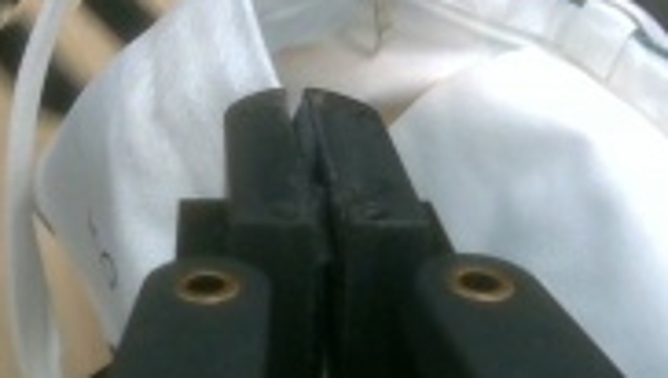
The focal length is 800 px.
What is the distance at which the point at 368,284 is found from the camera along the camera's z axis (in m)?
0.079

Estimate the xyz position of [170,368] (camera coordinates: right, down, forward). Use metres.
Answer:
(-0.012, 0.013, 0.060)

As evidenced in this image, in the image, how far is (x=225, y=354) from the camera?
2.46 inches

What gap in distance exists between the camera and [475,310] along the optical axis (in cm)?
6.9

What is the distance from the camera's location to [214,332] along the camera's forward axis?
65mm

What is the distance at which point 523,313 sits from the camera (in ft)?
0.226

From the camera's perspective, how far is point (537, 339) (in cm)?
6.6

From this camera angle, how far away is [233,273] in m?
0.072

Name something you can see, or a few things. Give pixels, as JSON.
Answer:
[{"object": "white strap", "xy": [45, 27]}]

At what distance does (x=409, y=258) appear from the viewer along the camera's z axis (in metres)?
0.079
